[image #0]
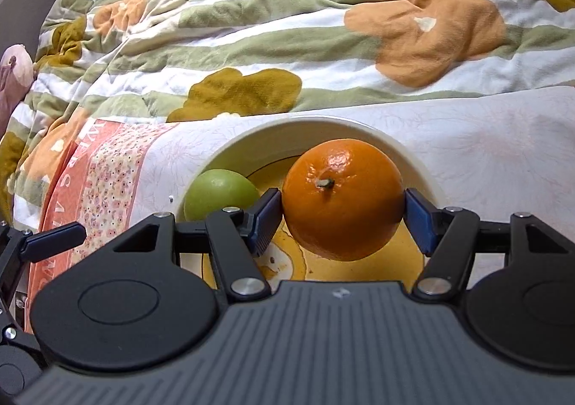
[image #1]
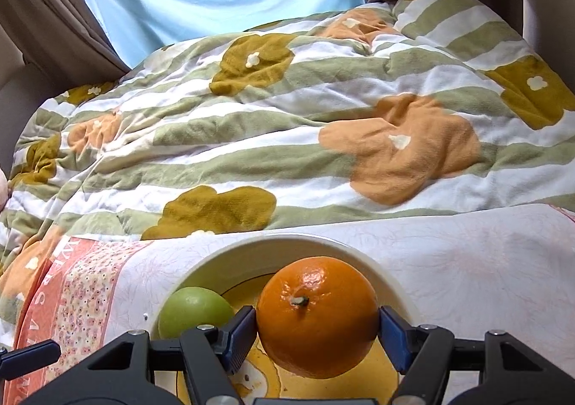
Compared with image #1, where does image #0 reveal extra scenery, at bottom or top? bottom
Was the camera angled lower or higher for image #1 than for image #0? higher
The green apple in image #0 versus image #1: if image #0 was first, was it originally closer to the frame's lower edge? no
